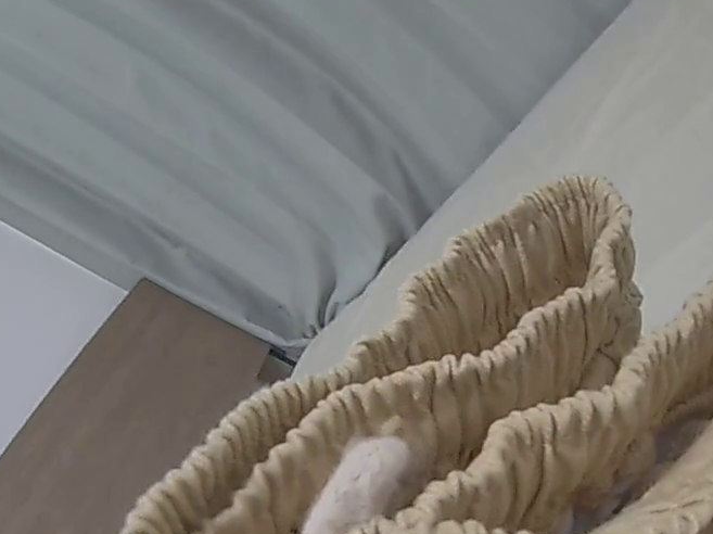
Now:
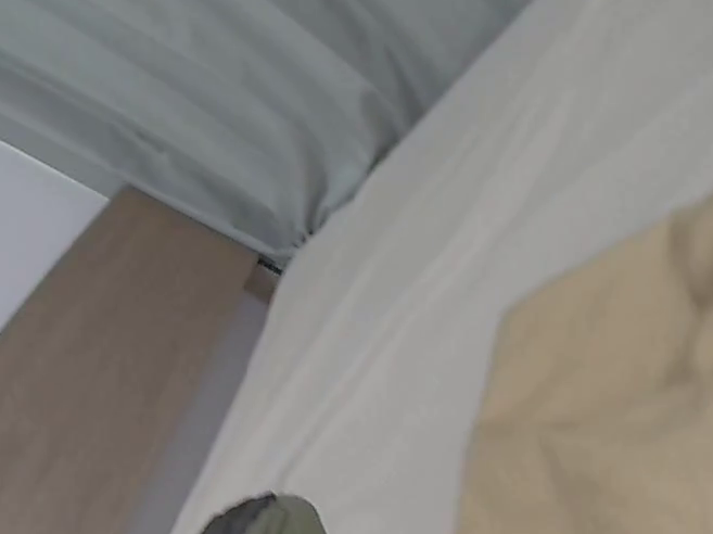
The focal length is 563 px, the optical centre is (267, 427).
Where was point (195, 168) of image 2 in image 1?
[211, 264]
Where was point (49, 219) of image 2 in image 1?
[69, 310]
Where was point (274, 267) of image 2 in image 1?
[285, 358]
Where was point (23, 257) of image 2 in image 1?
[45, 348]
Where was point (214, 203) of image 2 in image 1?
[228, 297]
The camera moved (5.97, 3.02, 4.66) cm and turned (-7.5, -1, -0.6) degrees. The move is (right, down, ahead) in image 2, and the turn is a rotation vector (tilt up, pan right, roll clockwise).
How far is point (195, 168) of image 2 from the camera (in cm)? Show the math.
In image 1: (211, 264)
Lens distortion: too large to triangulate
Depth by eye ~ 128.1 cm
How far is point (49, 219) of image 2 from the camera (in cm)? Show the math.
In image 1: (69, 310)
Lens distortion: too large to triangulate
Depth by eye ~ 126.9 cm
